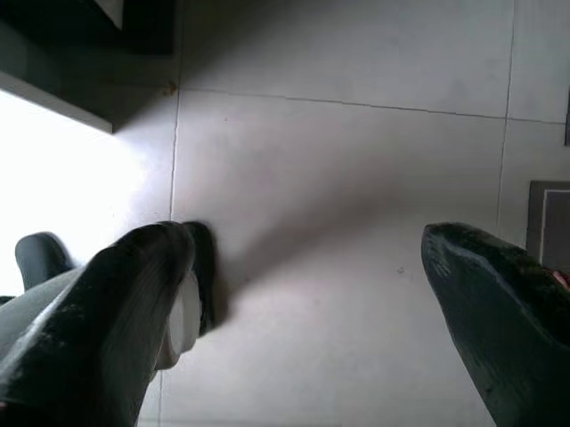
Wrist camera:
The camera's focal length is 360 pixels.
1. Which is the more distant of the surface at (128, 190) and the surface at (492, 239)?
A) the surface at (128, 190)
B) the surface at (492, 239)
A) the surface at (128, 190)
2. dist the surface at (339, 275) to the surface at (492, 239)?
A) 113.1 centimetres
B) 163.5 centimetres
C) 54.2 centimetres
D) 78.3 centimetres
C) 54.2 centimetres
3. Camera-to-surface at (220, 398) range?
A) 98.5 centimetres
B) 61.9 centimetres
B) 61.9 centimetres
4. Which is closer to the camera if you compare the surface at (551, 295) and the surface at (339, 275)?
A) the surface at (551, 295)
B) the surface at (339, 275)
A) the surface at (551, 295)
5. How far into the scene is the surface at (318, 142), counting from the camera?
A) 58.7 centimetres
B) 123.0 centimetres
A) 58.7 centimetres
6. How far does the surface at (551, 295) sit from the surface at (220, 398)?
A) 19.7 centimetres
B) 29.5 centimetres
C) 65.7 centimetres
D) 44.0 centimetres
C) 65.7 centimetres
